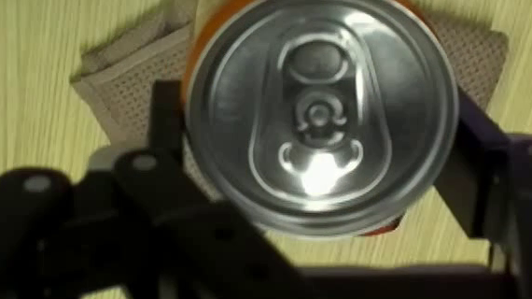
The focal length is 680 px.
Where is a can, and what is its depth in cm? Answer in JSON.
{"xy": [317, 79], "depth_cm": 14.4}
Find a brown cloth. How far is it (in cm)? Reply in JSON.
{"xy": [139, 58], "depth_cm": 39.0}
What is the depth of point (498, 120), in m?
0.416
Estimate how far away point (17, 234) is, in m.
0.104
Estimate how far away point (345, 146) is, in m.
0.146
